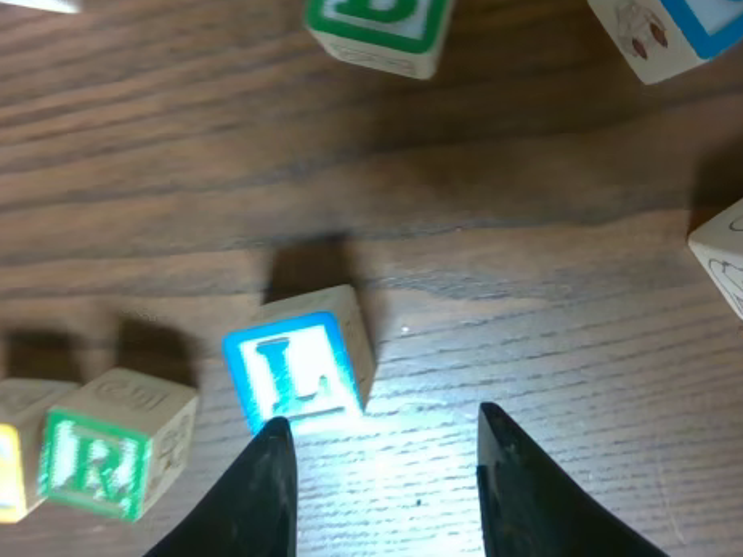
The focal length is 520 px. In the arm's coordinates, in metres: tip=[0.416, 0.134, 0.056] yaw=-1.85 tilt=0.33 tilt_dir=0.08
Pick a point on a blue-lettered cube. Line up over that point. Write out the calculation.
Blue-lettered cube: pixel (299, 357)
Where the gripper would land: (396, 357)
Offset right in the image ≈ -0.022 m
Offset up in the image ≈ 0.008 m
Image right, in the arm's axes = (cos(yaw), sin(yaw)) = (cos(-1.85), sin(-1.85)) = (-0.276, -0.961)
Image up, in the arm's axes = (-sin(yaw), cos(yaw)) = (0.961, -0.276)
Move = offset right × image right + offset up × image up = -0.022 × (-0.276, -0.961) + 0.008 × (0.961, -0.276) = (0.014, 0.019) m
New position = tip + move = (0.416, 0.134) + (0.014, 0.019) = (0.430, 0.153) m
Distance to move = √(0.014² + 0.019²) = 0.024 m
Lined up to begin with (within 0.02 m)? 0.024 ≥ 0.02, so no
